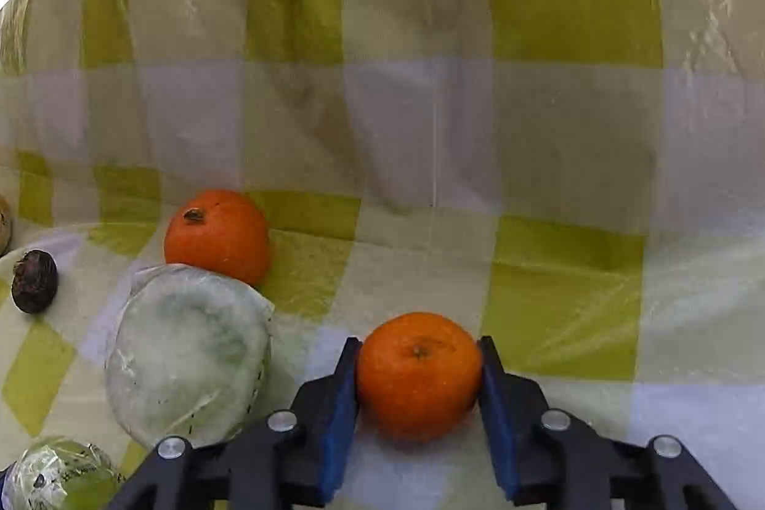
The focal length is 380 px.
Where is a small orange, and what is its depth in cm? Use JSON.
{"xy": [417, 362], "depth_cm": 9.7}
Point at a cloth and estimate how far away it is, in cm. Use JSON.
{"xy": [540, 100], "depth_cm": 11.1}
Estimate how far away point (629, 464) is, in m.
0.07
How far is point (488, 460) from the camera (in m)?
0.11
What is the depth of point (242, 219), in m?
0.13
